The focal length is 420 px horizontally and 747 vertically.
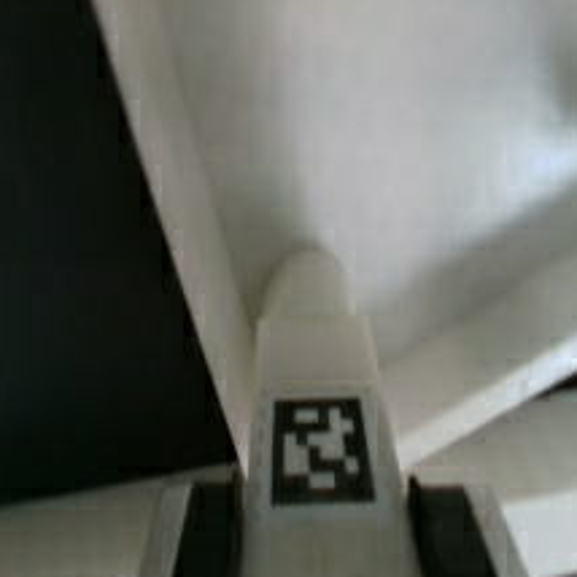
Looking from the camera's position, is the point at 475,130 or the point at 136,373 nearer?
the point at 475,130

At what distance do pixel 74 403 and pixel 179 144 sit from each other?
0.077 m

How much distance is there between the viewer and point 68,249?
146 millimetres

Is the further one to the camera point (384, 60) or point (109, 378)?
point (109, 378)

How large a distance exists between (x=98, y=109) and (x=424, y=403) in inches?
4.62

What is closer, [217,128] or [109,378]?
[217,128]

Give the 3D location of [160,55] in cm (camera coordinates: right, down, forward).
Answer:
(-3.7, -3.8, 12.3)

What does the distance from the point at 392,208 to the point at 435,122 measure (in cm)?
2.0

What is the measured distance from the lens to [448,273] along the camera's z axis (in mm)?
145

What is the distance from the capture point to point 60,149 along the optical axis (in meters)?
0.139

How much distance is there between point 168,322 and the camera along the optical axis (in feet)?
0.499

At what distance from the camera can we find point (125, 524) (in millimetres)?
154

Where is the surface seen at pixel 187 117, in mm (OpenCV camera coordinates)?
(-31, -30, 133)

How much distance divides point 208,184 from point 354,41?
5.2 cm

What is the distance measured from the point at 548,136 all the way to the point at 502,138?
0.56 inches

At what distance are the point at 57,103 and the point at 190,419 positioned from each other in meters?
0.074

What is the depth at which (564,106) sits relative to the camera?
131mm

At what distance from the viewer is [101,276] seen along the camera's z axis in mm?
149

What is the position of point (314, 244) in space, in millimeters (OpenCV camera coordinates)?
(9, -8, 143)

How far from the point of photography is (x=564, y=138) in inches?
5.25

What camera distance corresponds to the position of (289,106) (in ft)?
0.434
